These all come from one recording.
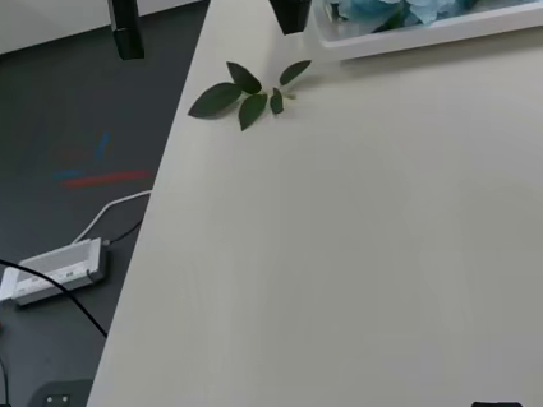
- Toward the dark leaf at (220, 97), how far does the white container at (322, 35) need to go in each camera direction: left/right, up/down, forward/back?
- 11.7 centimeters to the left; 6.4 centimeters down; 5.3 centimeters forward
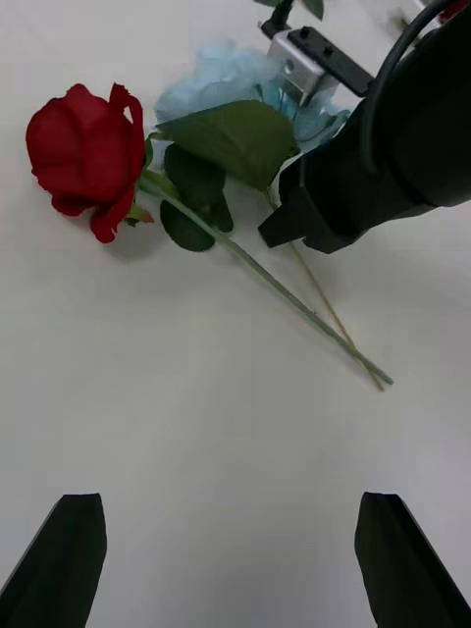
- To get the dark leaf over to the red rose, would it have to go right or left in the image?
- left
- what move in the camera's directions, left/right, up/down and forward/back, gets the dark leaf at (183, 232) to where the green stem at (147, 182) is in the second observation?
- 2.2 centimeters to the left; 2.9 centimeters up; 2.6 centimeters back
